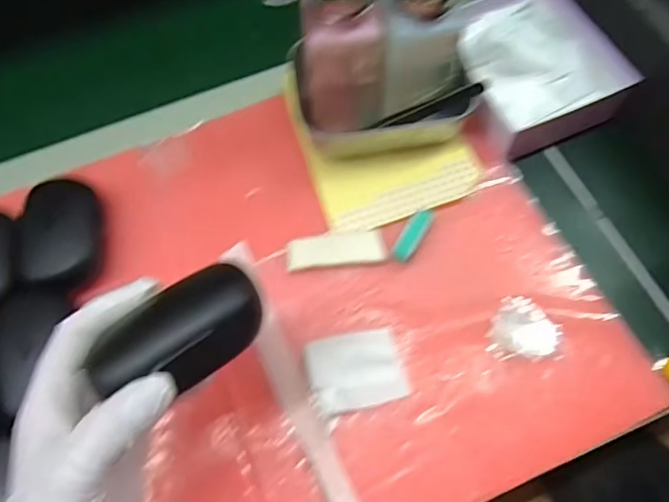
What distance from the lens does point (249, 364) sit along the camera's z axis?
1.083ft

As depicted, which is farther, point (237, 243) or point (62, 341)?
point (237, 243)

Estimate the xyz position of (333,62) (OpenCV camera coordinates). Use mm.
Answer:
(-1, -125, 322)

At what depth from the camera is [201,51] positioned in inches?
31.99

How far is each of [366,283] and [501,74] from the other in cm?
19.9

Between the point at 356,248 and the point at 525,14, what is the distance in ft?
0.85

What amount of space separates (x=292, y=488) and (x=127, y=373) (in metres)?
0.15

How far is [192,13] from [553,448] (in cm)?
78.1

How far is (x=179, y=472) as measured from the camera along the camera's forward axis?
309 mm

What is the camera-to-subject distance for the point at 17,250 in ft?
1.13

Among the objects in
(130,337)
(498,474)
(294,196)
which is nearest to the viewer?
(130,337)

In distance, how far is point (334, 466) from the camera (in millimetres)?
308

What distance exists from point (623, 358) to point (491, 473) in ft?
0.39

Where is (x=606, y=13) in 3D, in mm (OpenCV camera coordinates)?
(212, -186, 379)

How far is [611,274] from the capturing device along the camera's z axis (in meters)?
0.36

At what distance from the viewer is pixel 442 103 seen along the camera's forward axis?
36.3 centimetres

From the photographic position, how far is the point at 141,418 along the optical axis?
0.634 feet

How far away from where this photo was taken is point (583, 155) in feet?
1.38

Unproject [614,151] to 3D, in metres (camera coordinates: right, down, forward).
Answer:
(0.235, -0.083, 0.406)

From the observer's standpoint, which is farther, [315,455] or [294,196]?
[294,196]

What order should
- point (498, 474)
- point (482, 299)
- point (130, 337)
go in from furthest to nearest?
point (482, 299) → point (498, 474) → point (130, 337)

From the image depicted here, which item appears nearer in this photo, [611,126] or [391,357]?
[391,357]

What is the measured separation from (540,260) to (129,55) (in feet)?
2.12
